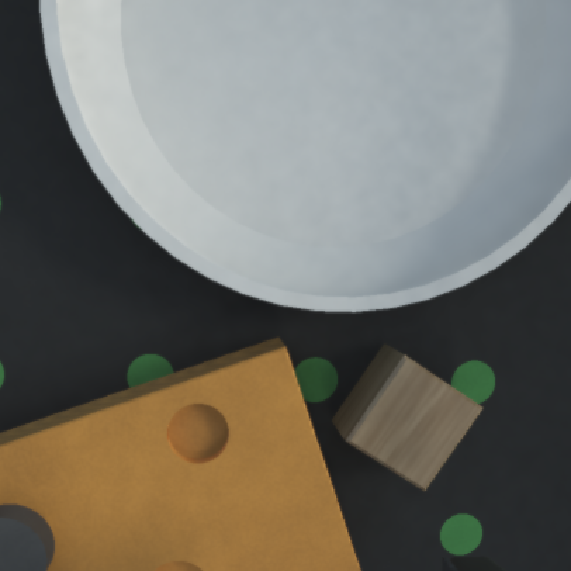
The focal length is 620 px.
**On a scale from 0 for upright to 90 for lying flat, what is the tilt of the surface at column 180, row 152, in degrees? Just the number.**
90

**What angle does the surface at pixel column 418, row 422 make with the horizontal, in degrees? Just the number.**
0

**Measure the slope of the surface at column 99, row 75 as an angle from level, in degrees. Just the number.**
39

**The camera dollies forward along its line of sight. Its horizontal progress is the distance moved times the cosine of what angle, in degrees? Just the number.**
82

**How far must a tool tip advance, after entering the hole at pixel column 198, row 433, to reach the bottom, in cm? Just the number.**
0.3

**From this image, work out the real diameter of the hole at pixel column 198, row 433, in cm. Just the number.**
1.5

